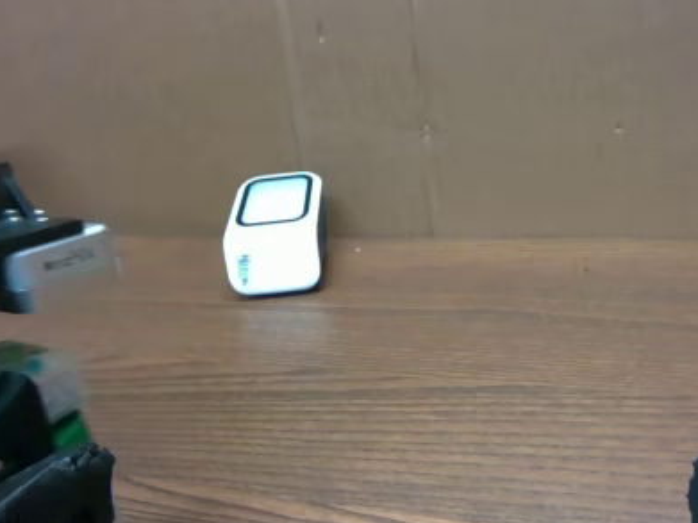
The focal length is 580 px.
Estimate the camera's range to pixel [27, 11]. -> It's about 72.1 centimeters away.
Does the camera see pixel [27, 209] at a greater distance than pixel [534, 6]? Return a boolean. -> False
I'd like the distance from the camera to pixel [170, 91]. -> I'd say 69.5 centimeters.
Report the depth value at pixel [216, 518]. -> Estimated at 33.5 centimeters.
